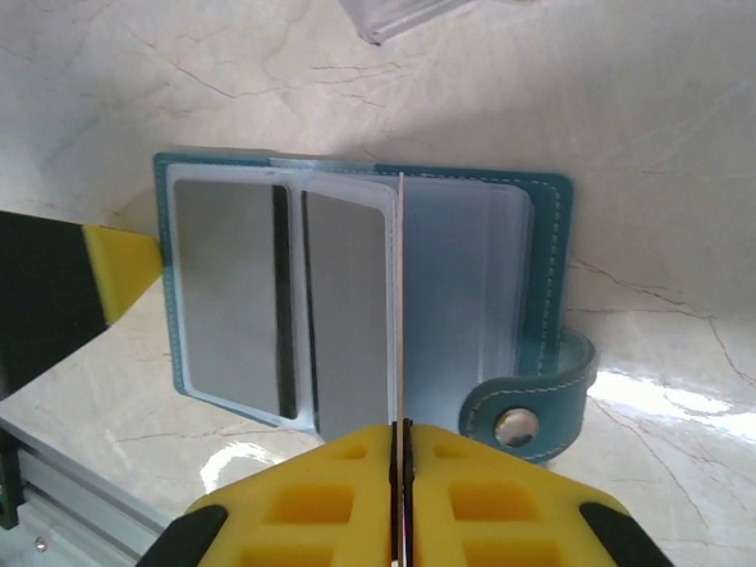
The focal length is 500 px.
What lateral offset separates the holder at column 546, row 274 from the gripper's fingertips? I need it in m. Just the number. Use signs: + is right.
0.040
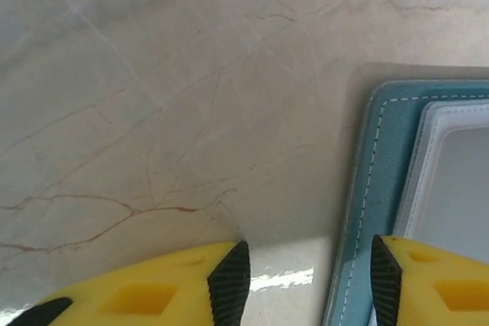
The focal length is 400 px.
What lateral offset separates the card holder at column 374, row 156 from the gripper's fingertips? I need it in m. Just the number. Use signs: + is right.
0.015
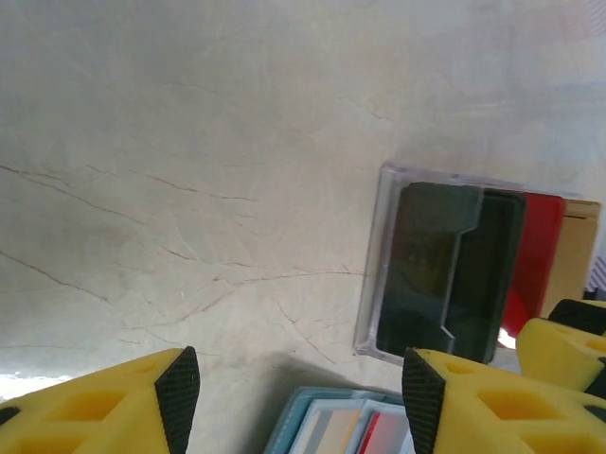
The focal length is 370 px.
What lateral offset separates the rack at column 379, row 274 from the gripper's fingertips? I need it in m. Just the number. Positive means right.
0.044
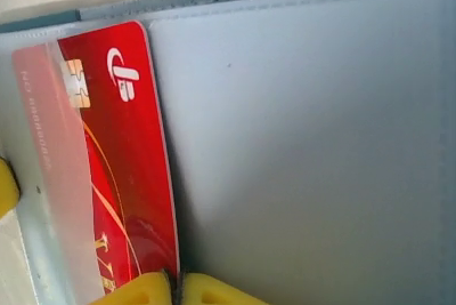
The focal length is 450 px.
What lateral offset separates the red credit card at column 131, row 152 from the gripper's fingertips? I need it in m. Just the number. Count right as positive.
-0.010
